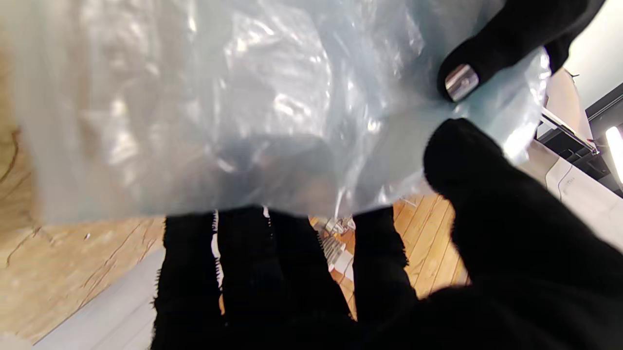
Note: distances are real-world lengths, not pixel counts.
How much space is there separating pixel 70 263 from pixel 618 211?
129.1 centimetres

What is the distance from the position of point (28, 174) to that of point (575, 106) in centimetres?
314.5

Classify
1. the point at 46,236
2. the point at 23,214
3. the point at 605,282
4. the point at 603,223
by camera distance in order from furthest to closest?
the point at 603,223
the point at 46,236
the point at 23,214
the point at 605,282

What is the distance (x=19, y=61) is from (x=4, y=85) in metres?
0.016

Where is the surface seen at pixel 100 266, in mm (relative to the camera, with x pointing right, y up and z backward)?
(-254, -111, -316)

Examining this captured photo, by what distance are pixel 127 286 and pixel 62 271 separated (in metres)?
0.132

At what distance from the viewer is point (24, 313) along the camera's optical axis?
10.29 inches

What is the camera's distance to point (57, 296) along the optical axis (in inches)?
11.27

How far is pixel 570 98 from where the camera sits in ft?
7.288

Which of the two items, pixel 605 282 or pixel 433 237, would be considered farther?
pixel 433 237

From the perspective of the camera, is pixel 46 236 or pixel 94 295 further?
pixel 94 295

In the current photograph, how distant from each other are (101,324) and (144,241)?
0.123 m

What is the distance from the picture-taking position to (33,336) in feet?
0.977

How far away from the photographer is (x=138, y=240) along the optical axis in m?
0.347

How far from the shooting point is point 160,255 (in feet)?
1.378

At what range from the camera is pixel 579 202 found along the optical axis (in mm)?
764

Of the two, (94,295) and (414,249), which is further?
(414,249)

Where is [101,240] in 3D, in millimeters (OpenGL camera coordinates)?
(-228, -72, -286)

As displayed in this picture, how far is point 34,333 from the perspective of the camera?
29.6 cm

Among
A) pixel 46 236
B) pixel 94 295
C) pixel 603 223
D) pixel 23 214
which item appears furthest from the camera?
pixel 603 223

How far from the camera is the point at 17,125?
15.1cm

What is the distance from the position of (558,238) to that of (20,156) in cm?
25.8

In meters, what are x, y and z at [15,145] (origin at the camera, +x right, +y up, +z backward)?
(-0.179, 0.018, -0.158)
